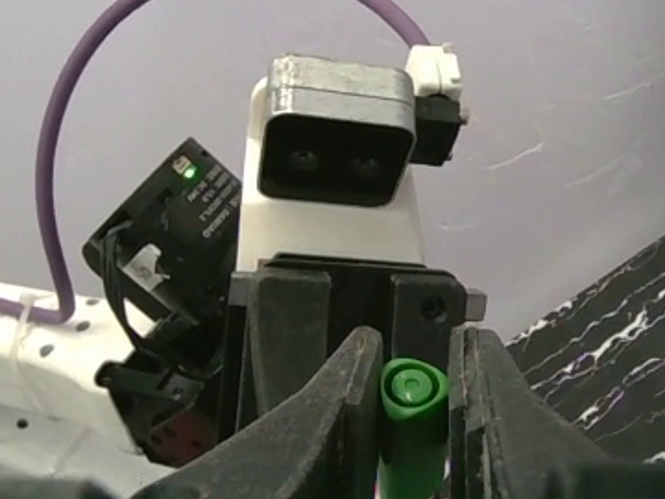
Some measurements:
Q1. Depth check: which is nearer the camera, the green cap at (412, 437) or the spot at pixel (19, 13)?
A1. the green cap at (412, 437)

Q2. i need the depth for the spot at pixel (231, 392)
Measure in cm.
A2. 25.2 centimeters

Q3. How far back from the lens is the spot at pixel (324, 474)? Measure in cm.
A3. 8.0 centimeters

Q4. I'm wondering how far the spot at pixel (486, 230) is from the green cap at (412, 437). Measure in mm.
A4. 663 millimeters

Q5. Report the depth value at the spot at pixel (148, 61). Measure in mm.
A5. 707 millimeters

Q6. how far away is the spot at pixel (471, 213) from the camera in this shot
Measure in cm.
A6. 76.4 centimeters

